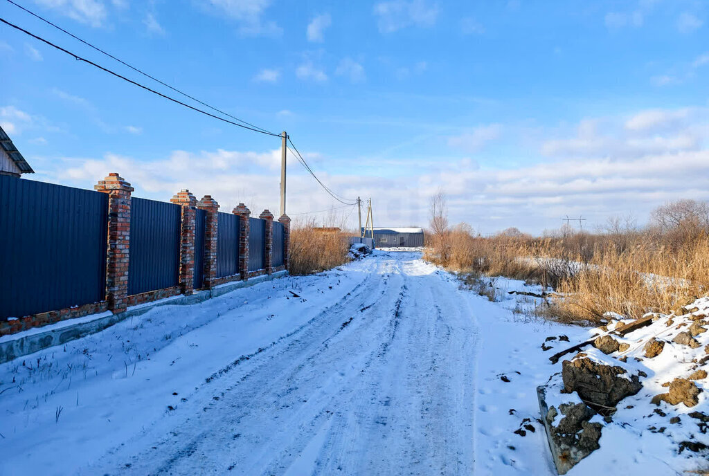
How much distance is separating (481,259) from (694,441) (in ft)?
62.5

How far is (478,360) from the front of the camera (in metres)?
6.01

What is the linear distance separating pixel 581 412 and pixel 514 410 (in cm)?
100

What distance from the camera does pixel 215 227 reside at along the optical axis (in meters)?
10.3

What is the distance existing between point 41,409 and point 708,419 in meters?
6.05

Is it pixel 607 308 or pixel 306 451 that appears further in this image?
pixel 607 308

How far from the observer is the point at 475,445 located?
3586 mm

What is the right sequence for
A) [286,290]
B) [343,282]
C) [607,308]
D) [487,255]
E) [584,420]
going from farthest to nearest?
[487,255], [343,282], [286,290], [607,308], [584,420]

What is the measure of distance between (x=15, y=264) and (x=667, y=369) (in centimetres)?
788

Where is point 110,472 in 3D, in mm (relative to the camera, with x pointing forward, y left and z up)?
(3098, 1982, -1909)

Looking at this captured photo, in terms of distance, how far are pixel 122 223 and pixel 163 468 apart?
4.98m

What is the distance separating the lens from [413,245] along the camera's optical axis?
75.8 metres

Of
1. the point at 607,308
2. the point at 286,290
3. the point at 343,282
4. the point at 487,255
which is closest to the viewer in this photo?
the point at 607,308

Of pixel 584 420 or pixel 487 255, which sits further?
pixel 487 255

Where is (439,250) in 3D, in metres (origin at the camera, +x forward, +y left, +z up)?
(26.98, -6.00, -0.91)

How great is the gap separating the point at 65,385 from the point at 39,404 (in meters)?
0.50

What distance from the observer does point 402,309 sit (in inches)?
396

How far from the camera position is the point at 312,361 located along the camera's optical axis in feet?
19.4

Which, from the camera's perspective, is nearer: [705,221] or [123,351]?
[123,351]

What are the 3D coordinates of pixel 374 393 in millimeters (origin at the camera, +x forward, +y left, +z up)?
(4738, -254, -1931)

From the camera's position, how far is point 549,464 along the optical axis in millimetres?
3254

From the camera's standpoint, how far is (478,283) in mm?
14977

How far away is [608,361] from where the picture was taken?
3910 millimetres
